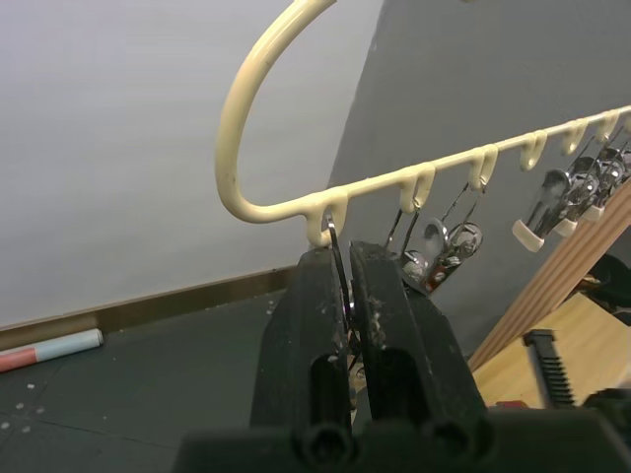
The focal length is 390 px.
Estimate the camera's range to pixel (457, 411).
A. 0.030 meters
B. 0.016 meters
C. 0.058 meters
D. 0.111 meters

C

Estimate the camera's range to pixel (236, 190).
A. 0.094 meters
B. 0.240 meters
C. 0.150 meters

A

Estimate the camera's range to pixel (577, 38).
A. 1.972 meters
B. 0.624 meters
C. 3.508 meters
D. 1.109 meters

B

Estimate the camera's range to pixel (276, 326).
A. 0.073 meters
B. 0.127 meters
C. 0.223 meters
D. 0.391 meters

A

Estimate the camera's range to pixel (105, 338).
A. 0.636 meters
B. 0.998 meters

B

